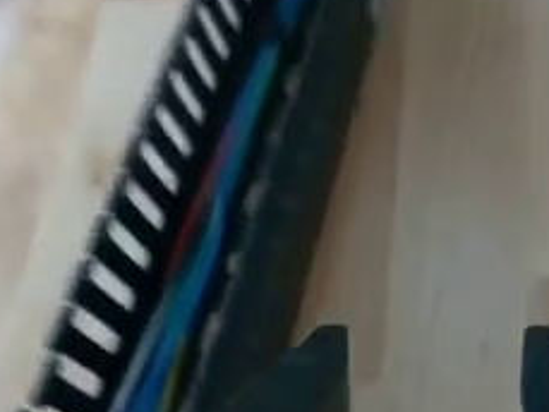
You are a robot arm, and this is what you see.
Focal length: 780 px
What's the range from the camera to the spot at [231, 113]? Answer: 275 mm or so.
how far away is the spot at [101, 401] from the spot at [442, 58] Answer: It's about 169 mm.
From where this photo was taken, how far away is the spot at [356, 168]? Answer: The camera is 274 mm from the spot at [356, 168].
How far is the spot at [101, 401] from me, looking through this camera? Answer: Somewhere near 229 mm.
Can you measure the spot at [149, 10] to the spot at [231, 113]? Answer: roughly 94 mm
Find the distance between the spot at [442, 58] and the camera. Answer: It's about 287 mm away.
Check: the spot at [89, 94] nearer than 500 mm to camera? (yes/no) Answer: Yes.
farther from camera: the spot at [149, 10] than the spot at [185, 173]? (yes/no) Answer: Yes.
